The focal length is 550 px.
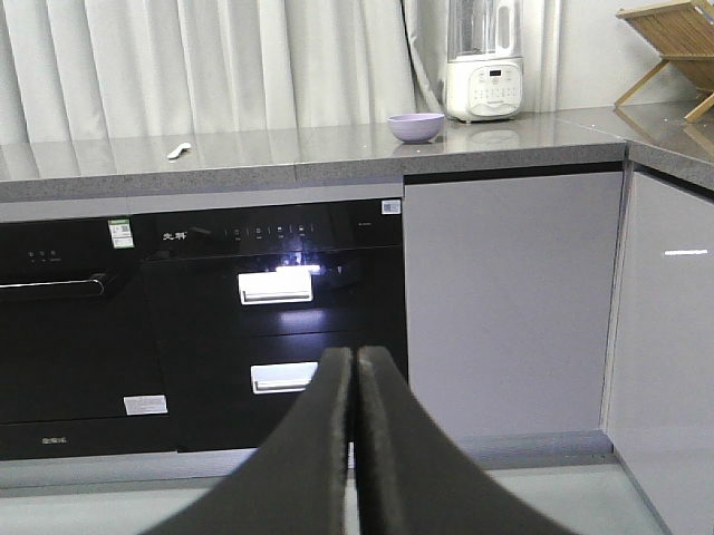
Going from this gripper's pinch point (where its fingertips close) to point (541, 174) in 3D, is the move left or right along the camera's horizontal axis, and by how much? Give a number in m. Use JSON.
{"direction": "right", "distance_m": 0.387}

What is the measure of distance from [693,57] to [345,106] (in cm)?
95.0

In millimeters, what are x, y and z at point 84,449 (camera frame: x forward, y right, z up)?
(1391, -673, -494)

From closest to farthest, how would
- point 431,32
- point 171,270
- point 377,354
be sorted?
1. point 377,354
2. point 171,270
3. point 431,32

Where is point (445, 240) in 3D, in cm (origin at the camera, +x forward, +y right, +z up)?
(122.9, 19.5, 2.1)

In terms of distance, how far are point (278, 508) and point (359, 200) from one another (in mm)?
1147

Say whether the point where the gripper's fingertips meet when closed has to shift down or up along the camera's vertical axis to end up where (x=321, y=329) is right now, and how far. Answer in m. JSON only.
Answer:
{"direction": "down", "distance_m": 0.157}

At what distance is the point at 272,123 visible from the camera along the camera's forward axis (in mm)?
1762

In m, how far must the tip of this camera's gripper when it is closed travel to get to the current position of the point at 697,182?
0.983

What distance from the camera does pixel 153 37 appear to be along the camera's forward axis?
5.471ft

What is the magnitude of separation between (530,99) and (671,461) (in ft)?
3.555

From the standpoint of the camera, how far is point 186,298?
1279 millimetres

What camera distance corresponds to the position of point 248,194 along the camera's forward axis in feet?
3.911

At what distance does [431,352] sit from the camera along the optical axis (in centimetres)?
132.9

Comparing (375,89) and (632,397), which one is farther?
(375,89)

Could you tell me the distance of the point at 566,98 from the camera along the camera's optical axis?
1741mm

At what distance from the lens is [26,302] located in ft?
4.137

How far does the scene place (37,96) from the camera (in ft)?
5.737

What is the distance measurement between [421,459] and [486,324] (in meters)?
1.268

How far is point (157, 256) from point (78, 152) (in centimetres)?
51.4

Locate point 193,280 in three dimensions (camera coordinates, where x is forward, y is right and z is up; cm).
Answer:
(126.4, -36.9, -6.9)

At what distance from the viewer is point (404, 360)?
1.338m

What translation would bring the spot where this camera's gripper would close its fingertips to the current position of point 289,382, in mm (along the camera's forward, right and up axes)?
(1211, -161, -287)

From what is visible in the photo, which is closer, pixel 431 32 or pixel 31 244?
pixel 31 244

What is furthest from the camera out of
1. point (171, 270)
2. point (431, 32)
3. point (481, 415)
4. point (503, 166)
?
point (431, 32)

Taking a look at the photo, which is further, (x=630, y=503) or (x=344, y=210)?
(x=630, y=503)

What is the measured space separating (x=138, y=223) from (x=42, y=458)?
2.242 feet
